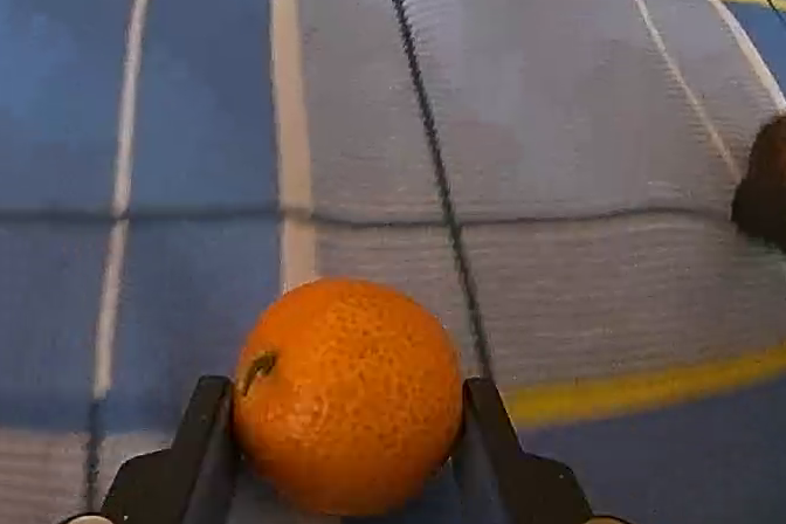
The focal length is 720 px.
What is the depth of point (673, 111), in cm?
20.0
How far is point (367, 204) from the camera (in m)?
0.165
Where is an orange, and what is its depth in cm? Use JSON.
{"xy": [345, 414], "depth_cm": 9.6}
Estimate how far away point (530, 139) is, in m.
0.183
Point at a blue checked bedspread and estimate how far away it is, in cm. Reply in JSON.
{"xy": [20, 160], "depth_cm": 15.7}
